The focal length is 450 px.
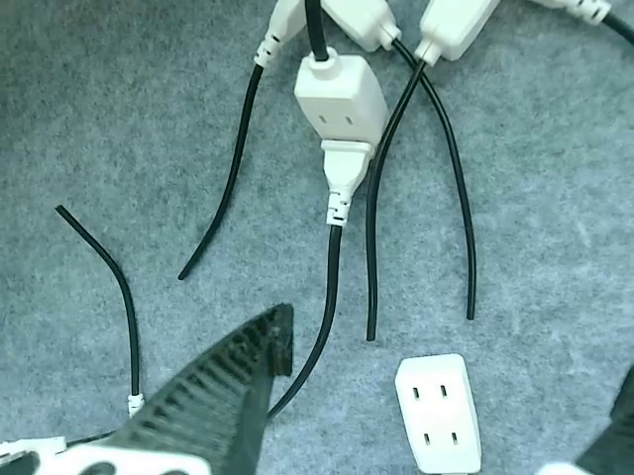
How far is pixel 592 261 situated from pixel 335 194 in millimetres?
111

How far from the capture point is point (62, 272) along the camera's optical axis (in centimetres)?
29.9

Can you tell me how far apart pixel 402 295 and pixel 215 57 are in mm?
162

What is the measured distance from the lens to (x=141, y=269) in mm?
274

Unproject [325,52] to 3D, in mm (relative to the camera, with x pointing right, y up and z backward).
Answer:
(-1, 67, -162)

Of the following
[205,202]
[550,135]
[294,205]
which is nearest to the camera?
[550,135]

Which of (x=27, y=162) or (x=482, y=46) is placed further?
(x=27, y=162)

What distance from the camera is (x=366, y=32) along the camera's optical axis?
188mm

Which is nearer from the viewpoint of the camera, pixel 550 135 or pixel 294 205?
pixel 550 135

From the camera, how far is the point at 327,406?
9.20 inches

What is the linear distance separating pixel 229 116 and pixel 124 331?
15.0cm

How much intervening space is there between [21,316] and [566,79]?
14.25 inches

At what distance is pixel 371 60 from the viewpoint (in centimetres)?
21.2

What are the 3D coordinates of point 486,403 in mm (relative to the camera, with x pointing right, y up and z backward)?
(73, -76, -205)

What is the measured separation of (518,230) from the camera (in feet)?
0.638

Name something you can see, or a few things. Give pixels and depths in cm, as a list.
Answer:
- white outlet socket (438, 410): 19.5 cm
- white plug (347, 163): 20.0 cm

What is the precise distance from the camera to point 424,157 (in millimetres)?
207

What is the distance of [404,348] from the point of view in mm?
217
